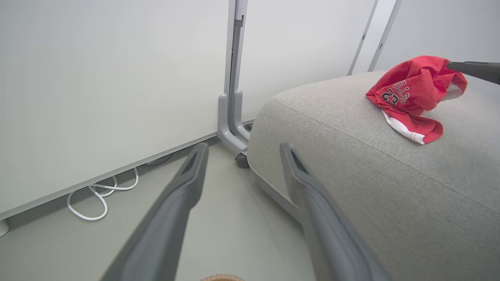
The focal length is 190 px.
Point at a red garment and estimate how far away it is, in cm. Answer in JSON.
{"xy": [419, 84], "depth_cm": 32.5}
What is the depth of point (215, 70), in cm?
65.0
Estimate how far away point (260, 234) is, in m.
0.528
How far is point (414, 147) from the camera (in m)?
0.315
